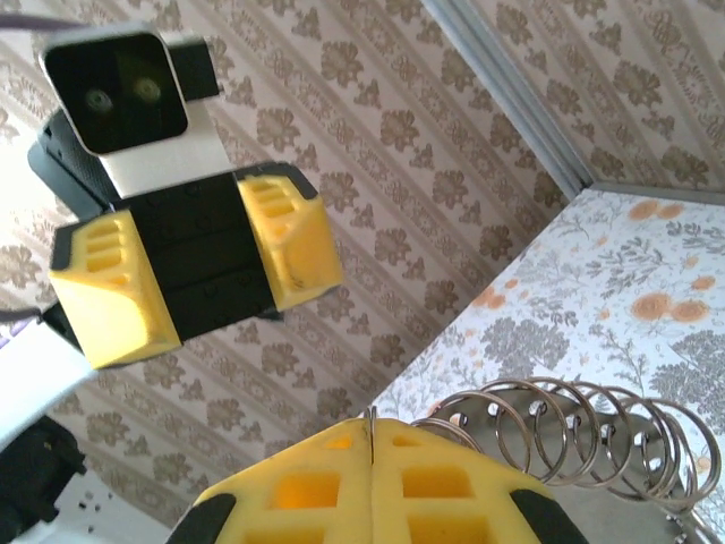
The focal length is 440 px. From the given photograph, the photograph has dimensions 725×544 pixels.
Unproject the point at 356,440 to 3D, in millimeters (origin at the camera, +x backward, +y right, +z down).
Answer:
(-79, -2, 30)

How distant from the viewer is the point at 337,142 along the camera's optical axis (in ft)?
2.338

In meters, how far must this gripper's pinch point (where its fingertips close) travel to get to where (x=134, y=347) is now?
0.075

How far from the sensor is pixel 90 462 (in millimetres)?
763

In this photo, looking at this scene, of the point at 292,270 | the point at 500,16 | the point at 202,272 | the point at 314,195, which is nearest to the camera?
the point at 292,270

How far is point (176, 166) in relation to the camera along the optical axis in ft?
0.634

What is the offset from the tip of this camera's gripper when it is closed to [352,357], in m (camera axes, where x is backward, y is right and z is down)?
(-0.724, -0.025, 0.123)

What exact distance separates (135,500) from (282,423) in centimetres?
30.0

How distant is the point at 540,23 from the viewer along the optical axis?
586 millimetres

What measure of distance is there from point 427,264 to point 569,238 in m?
0.238

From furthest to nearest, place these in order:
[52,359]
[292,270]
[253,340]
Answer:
[253,340]
[52,359]
[292,270]

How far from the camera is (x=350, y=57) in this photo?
68.3 cm

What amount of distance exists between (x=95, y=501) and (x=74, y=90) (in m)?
0.435

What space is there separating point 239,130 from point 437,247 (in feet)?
1.265

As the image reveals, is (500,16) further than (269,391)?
No

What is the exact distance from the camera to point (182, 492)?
0.815 metres

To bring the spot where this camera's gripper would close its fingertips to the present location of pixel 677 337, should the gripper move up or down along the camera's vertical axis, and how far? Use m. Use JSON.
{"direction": "down", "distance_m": 0.032}

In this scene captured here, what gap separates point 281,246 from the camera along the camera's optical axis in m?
0.133

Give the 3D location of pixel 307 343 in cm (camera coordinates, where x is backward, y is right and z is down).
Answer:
(-79.2, -10.4, 12.9)

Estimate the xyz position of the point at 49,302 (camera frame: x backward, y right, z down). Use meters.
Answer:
(-0.681, -0.493, 0.047)

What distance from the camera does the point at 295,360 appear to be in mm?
795

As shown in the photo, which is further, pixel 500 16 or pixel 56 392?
pixel 500 16

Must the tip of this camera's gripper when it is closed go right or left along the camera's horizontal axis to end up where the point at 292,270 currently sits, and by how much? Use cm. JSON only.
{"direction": "left", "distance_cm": 2.3}

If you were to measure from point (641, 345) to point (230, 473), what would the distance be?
720 millimetres

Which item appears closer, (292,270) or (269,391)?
(292,270)

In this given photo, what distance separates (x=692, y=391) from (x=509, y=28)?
53.2cm

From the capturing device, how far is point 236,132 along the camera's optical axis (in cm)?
67.7
